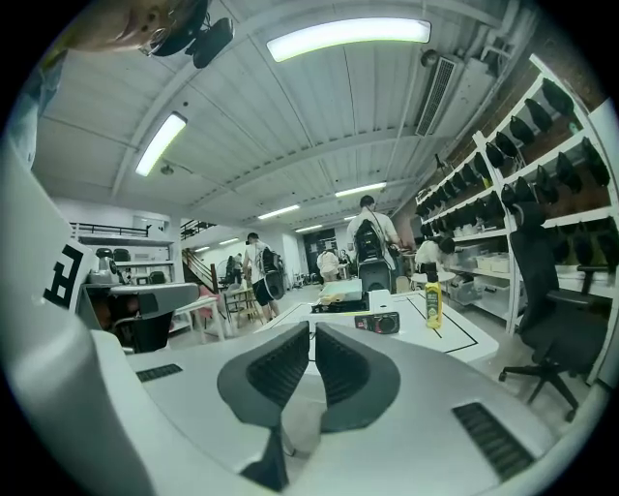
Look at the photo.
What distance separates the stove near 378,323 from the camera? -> Roughly 0.444 m
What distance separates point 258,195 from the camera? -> Roughly 3.735 m
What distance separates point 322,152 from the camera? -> Roughly 2.257 m
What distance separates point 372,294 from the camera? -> Roughly 0.678 m
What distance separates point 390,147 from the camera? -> Roughly 2.455 m
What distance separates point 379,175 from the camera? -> Roughly 3.580 m
